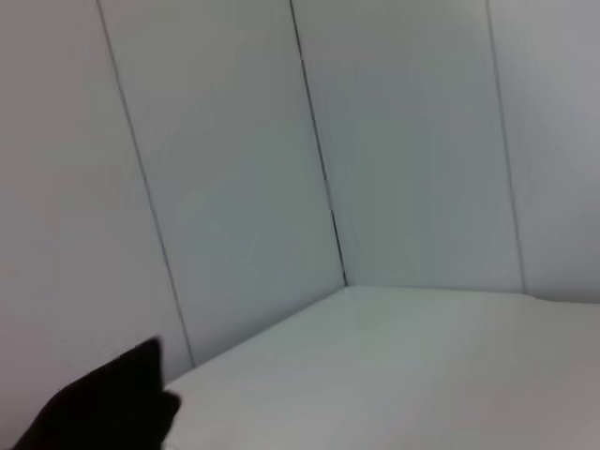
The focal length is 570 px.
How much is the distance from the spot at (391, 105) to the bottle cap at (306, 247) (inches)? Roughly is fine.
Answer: I can't see the bottle cap here.
